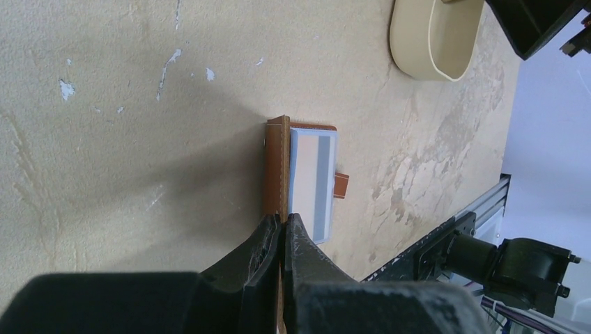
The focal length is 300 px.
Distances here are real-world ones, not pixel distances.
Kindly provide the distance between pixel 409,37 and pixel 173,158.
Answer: around 21.9 cm
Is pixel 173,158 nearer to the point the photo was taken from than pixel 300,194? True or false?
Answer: true
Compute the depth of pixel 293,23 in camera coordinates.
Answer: around 20.8 cm
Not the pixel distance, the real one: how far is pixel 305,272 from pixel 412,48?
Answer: around 24.8 cm
